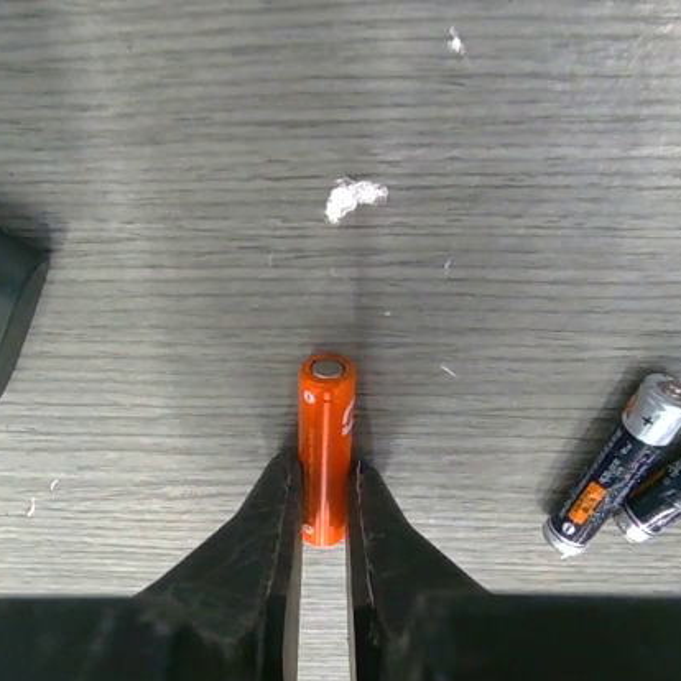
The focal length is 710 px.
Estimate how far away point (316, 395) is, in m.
0.125
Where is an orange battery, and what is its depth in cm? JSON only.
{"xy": [324, 412], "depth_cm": 12.7}
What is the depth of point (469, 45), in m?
0.099
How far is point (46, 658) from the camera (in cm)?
3.2
